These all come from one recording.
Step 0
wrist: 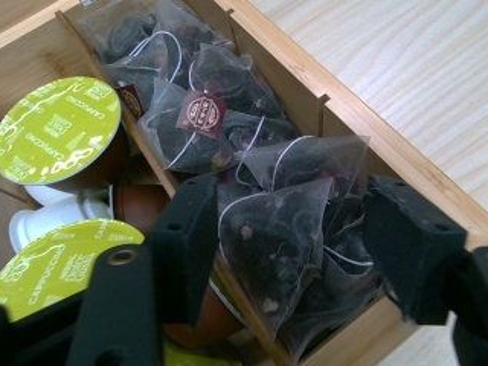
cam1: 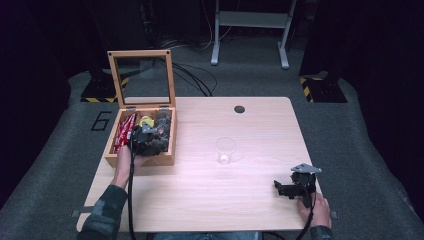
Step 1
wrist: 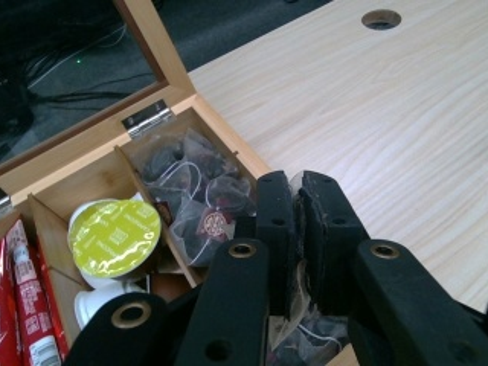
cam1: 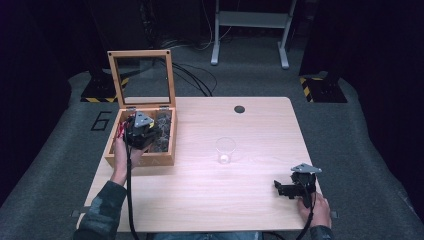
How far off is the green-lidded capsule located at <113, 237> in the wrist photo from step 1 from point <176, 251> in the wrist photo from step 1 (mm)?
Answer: 39
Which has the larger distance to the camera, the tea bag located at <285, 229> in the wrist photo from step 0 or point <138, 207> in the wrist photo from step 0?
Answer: point <138, 207> in the wrist photo from step 0
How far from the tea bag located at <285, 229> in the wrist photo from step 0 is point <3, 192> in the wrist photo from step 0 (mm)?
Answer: 139
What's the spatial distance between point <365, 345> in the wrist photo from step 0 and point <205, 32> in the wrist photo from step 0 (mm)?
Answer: 168
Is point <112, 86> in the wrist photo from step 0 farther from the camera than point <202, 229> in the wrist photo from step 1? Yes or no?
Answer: no
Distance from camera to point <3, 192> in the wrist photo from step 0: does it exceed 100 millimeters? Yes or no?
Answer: yes
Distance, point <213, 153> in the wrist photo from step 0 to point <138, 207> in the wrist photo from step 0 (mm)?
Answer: 41
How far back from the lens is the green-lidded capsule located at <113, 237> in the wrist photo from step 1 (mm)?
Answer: 204
